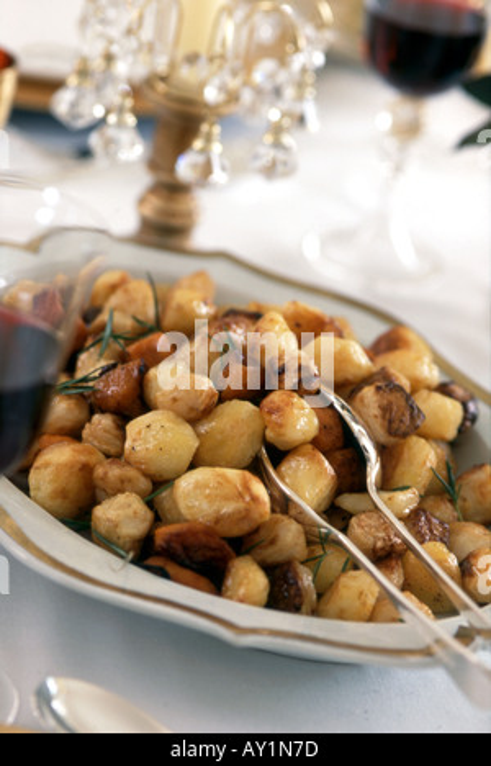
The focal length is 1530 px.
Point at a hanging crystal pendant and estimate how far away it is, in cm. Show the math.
Position in the image: (118, 133)
Opposite edges: (113, 161), (126, 85)
Apparent size = √((126 − 113)² + (161 − 85)²) = 77 px
Physical size ≈ 6.1 cm
Distance from the camera = focal length × physical size ÷ apparent size = 1530 × 6.1 ÷ 77 = 121.2 cm
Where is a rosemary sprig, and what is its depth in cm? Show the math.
Position in the image: (84, 382)
Opposite edges: (59, 393), (117, 365)
Apparent size = √((117 − 59)² + (393 − 365)²) = 64 px
Physical size ≈ 3.8 cm
Distance from the camera = focal length × physical size ÷ apparent size = 1530 × 3.8 ÷ 64 = 90.8 cm
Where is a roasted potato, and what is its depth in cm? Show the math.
Position in the image: (223, 500)
Opposite edges: (172, 490), (270, 511)
Apparent size = √((270 − 172)² + (511 − 490)²) = 100 px
Physical size ≈ 5.3 cm
Distance from the camera = focal length × physical size ÷ apparent size = 1530 × 5.3 ÷ 100 = 81.1 cm
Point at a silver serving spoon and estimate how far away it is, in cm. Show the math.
Position in the image: (89, 709)
Opposite edges: (35, 696), (169, 730)
Apparent size = √((169 − 35)² + (730 − 696)²) = 138 px
Physical size ≈ 6.9 cm
Distance from the camera = focal length × physical size ÷ apparent size = 1530 × 6.9 ÷ 138 = 76.5 cm
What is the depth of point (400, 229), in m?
1.469
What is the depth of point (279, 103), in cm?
121.5
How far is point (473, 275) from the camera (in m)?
1.412
